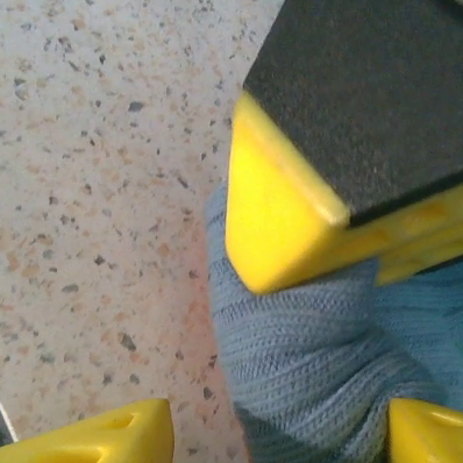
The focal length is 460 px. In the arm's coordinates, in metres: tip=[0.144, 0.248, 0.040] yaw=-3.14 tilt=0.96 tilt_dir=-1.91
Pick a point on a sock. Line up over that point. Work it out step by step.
Sock: at (307, 365)
Where the gripper would land: (279, 422)
Gap right in the picture ≈ 0.002 m
Gap up in the picture ≈ 0.010 m
Picture right, in the arm's axes = (cos(yaw), sin(yaw)) = (cos(-3.14), sin(-3.14)) = (-1.000, -0.002)
Picture up, in the arm's axes = (-sin(yaw), cos(yaw)) = (0.002, -1.000)
Move = gap right × picture right + gap up × picture up = 0.002 × (-1.000, -0.002) + 0.010 × (0.002, -1.000) = (-0.002, -0.010) m
Goal = tip + move = (0.144, 0.248) + (-0.002, -0.010) = (0.142, 0.238) m
Distance to move = √((-0.002)² + (-0.010)²) = 0.010 m
Lined up already (within 0.02 m)? 0.010 < 0.02, so yes
